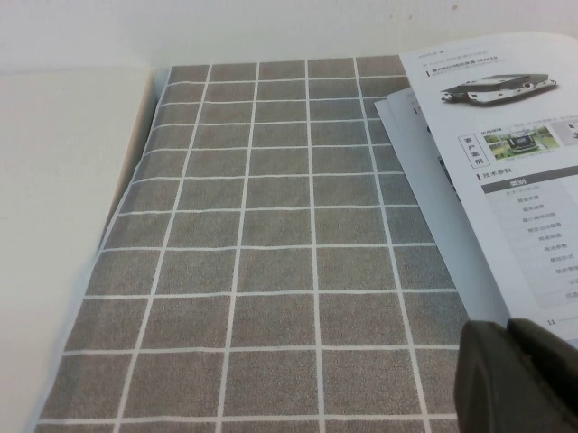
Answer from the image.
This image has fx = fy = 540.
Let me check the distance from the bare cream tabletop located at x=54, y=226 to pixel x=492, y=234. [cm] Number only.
28.0
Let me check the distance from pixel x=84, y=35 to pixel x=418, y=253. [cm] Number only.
39.3
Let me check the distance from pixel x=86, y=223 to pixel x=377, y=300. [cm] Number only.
20.3
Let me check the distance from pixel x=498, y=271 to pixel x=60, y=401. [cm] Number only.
23.6
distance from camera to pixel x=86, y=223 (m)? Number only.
0.372
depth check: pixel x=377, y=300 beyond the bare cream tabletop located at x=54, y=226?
nope
